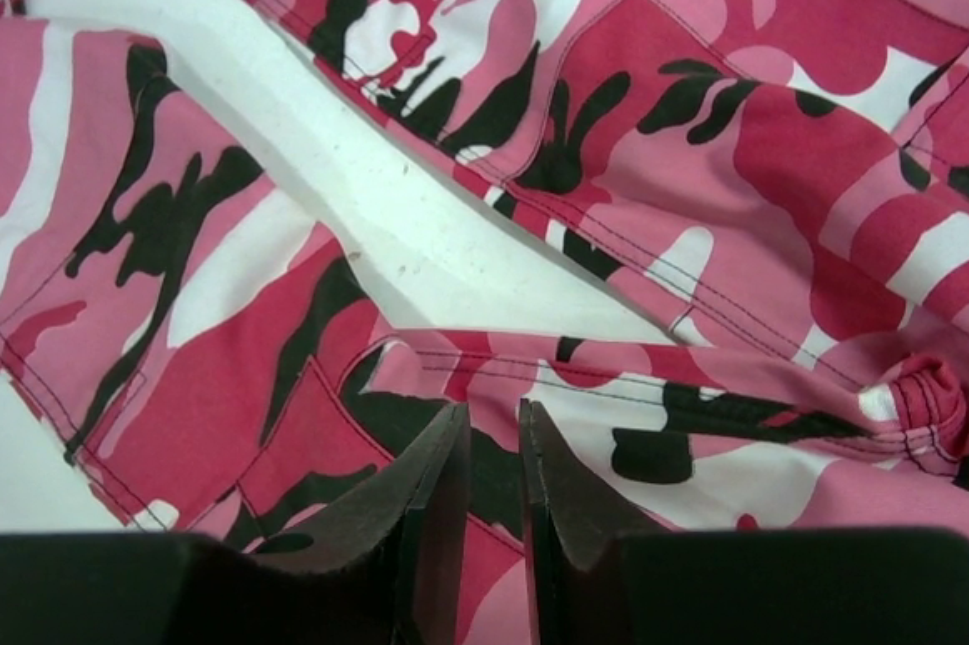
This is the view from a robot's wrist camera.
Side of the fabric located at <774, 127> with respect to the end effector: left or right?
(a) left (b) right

b

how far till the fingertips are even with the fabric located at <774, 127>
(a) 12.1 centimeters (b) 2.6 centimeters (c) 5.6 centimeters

a

